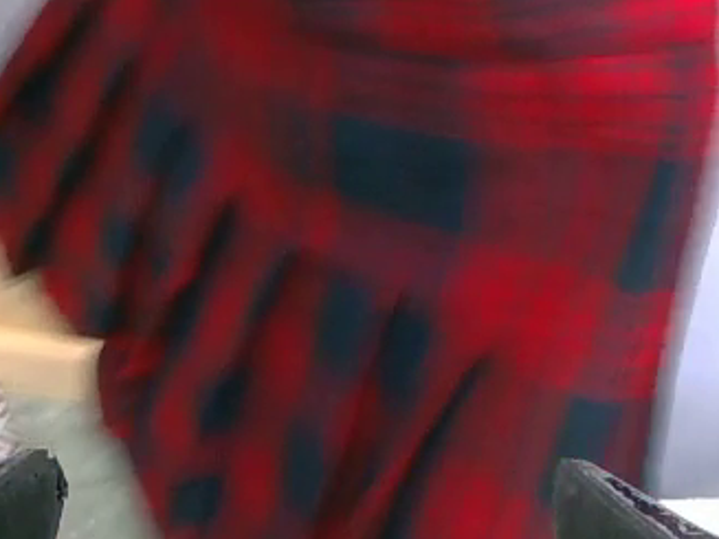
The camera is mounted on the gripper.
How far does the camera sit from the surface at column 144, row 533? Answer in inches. 22.4 in
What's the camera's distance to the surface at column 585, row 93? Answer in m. 0.293 m
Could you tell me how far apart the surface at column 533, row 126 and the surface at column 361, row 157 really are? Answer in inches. 3.5 in
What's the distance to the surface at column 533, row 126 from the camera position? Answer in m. 0.313 m
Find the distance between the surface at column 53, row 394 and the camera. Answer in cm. 61.8 cm
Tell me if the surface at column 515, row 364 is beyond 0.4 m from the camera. no
